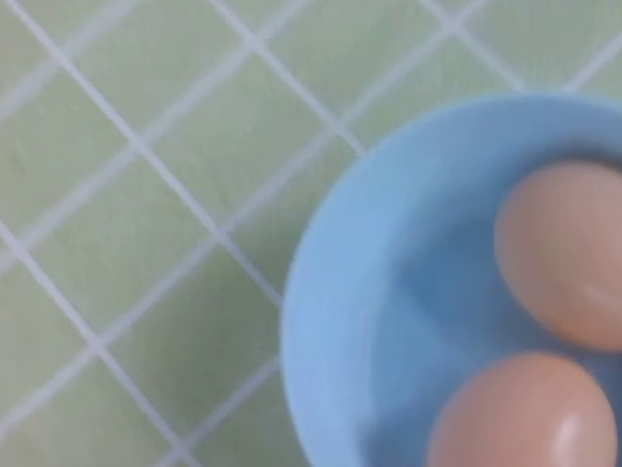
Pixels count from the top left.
Q: Is the egg near (594,254) nearer the camera than pixel (162,282), or is it the reverse?
A: The egg near (594,254).
Q: Is the bowl near (336,301) nearer the camera than pixel (228,37), or is it the reverse?
A: The bowl near (336,301).
Q: Is pixel (5,70) nearer the camera than pixel (432,250), or is it the reverse?
A: Pixel (432,250).
Q: What's the z-distance of pixel (519,76) from the camera?
A: 11.8 inches.
Q: I want to know how far pixel (413,402) is from the camera.
A: 10.8 inches.
Q: Checking: how far is the bowl near (336,301) from the egg near (594,254)?
A: 2.8 inches.
Q: How much distance separates the camera from pixel (464,84)?
A: 11.9 inches.
